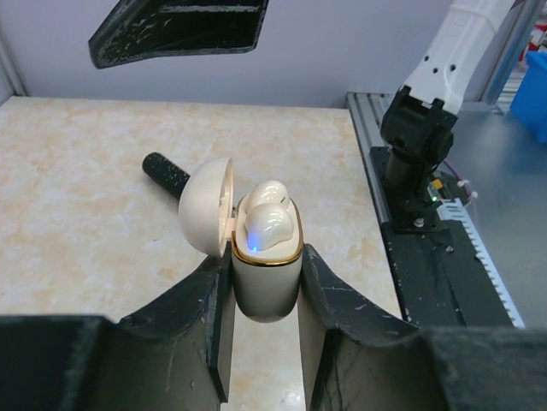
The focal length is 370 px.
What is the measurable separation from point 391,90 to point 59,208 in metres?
0.68

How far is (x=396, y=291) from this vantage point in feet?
1.48

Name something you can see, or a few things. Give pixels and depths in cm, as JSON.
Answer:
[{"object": "cream charging case", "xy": [265, 287], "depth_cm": 10.9}]

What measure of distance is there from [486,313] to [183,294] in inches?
16.97

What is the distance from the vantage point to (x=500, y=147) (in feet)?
2.21

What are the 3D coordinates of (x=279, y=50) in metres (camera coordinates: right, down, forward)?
(0.011, -0.316, 0.750)

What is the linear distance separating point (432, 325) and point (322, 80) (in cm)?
55.9

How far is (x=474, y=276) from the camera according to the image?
457mm

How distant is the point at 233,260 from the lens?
0.11 metres

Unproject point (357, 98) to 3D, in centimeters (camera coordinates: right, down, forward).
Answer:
(18.0, -22.9, 79.7)

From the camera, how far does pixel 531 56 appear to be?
69.3 centimetres

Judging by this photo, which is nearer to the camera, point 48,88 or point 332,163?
point 332,163

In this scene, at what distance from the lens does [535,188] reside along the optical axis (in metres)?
0.59

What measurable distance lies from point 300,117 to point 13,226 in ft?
1.69

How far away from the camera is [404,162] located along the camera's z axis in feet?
1.71

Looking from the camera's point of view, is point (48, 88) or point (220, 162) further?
point (48, 88)

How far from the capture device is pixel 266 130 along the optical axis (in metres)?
0.69

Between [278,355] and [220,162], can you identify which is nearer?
[220,162]
